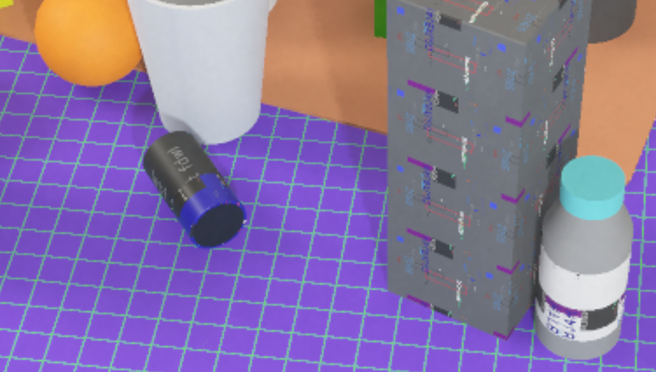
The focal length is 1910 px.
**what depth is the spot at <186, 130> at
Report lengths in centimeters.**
Around 106 centimeters.

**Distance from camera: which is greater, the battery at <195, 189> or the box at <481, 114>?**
The battery is deeper.

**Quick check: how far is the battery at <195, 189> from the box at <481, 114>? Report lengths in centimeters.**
About 20 centimeters, straight-line.

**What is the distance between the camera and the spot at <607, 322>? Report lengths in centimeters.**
Close to 94 centimeters.

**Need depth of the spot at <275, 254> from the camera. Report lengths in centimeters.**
The depth is 101 centimeters.

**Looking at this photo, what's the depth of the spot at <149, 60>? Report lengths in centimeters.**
Looks like 103 centimeters.

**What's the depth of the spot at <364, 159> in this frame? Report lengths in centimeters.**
Its depth is about 106 centimeters.

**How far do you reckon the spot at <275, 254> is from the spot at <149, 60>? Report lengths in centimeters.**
Estimated: 13 centimeters.

